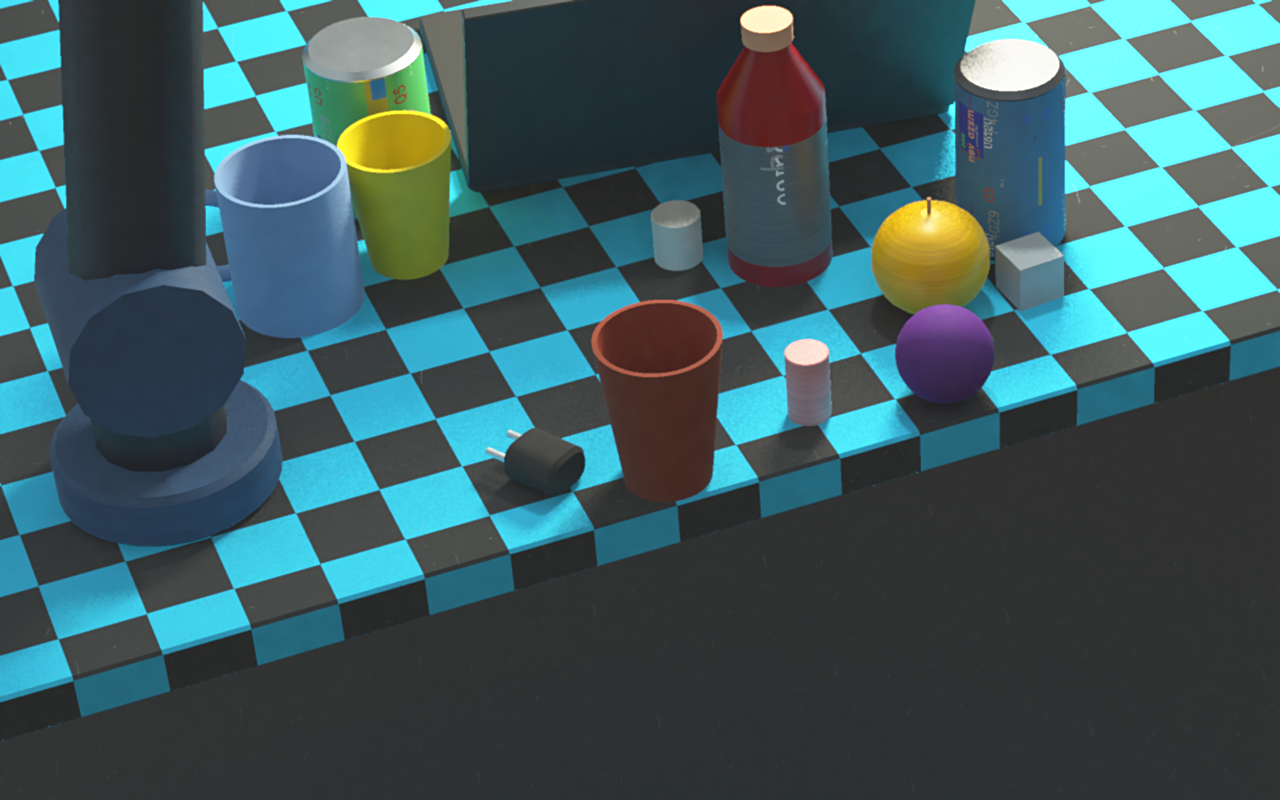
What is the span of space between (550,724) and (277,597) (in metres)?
1.176

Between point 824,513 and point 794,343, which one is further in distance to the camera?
point 824,513

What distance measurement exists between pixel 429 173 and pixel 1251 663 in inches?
48.41

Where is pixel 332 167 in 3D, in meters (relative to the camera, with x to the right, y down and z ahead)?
(-0.186, -0.140, 2.089)

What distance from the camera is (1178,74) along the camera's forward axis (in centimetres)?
225.4

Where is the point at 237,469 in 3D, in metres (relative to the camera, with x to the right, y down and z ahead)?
(-0.224, 0.039, 1.930)

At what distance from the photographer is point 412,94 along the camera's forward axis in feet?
7.023

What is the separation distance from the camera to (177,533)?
1926mm

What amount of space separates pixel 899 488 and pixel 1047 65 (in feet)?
4.159

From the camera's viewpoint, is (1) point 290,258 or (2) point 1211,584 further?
(2) point 1211,584

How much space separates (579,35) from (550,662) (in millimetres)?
1149

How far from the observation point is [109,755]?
305.7 centimetres

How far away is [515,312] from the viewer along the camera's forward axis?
6.864 ft

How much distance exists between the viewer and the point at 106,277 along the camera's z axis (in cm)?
185.8

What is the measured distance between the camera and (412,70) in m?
2.133

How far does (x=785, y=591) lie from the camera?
10.403 ft

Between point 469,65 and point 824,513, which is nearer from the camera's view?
point 469,65
